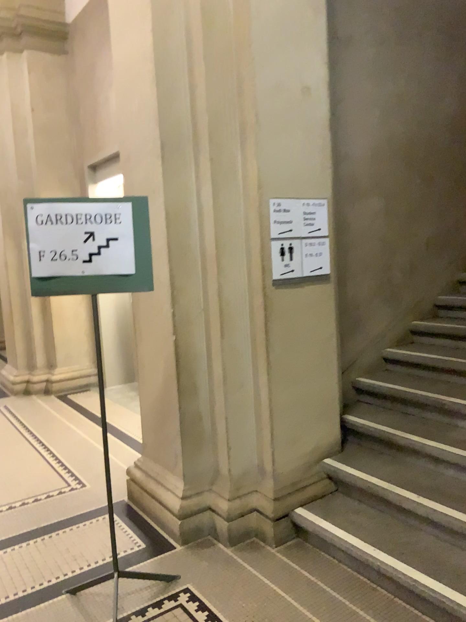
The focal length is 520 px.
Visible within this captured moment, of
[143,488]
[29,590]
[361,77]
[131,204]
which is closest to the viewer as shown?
[131,204]

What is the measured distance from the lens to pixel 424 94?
392 cm

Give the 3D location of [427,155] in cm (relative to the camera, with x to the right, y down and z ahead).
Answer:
(149, -118, 400)

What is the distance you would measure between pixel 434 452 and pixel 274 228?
148 cm

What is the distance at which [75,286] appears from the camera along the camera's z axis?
218cm

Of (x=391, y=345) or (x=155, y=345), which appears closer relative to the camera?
(x=155, y=345)

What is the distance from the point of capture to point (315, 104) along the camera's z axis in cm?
283

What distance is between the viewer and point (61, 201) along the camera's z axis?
7.04ft

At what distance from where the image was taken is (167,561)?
2.65 metres

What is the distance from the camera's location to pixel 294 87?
2750 millimetres

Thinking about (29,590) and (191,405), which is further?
(191,405)

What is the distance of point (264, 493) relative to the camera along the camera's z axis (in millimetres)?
2824

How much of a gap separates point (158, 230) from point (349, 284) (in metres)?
1.42

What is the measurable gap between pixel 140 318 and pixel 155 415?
574mm

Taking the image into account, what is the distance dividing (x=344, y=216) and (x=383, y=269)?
571 mm

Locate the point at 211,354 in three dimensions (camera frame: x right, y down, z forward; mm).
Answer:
(-125, 250, 2855)

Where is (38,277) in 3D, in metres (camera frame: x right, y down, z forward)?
(-0.81, -0.13, 2.14)

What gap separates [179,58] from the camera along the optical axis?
2.72m

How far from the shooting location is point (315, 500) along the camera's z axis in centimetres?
286

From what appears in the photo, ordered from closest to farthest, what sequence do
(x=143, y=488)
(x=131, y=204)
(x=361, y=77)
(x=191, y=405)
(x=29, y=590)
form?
(x=131, y=204), (x=29, y=590), (x=191, y=405), (x=143, y=488), (x=361, y=77)

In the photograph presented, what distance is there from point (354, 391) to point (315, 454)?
2.25 feet

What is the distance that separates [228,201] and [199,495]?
164 centimetres

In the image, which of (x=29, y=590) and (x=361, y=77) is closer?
(x=29, y=590)
